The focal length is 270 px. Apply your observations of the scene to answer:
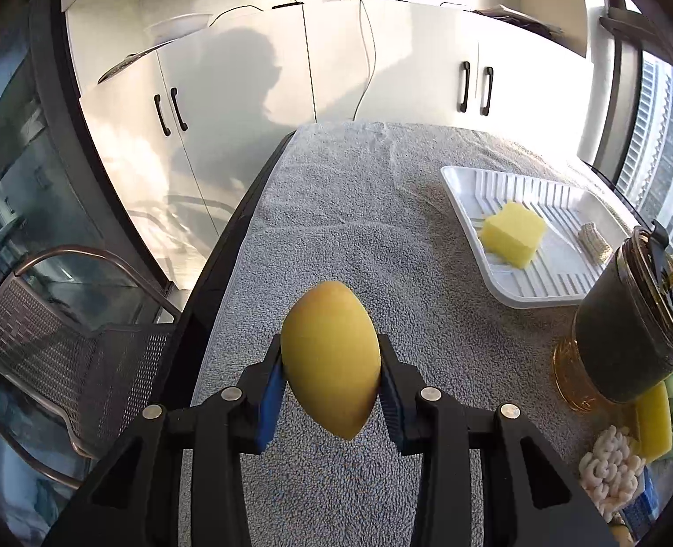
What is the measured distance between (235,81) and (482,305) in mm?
659

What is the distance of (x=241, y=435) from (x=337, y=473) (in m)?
0.092

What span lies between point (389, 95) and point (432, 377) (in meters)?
0.586

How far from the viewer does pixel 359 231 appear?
0.247 m

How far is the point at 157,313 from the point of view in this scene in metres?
1.023

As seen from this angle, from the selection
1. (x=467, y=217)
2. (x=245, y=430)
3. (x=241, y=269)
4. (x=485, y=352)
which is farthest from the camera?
(x=241, y=269)

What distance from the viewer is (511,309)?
183 millimetres

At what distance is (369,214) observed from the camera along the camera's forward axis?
269 mm

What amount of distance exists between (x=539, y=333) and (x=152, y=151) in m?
0.930

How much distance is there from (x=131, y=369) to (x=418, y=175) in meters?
0.727

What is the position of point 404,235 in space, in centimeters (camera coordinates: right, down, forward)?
(6.2, -3.4, 24.1)

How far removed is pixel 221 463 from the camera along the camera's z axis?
0.049m

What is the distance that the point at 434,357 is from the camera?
16.6 centimetres

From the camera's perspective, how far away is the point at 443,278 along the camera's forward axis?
20.7 cm

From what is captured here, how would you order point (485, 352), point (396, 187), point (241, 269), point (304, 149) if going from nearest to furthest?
point (485, 352)
point (241, 269)
point (396, 187)
point (304, 149)

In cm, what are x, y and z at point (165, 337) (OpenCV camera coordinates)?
(-41.1, 15.6, 55.0)

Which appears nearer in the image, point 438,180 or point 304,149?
point 438,180

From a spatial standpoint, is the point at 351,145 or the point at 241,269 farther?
the point at 351,145

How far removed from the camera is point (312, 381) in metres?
0.088

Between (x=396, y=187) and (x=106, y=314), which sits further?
(x=106, y=314)

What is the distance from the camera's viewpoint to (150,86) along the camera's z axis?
458 millimetres

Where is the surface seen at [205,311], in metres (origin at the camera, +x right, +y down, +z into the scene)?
(-0.109, 0.032, 0.206)

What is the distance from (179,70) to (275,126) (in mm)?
309
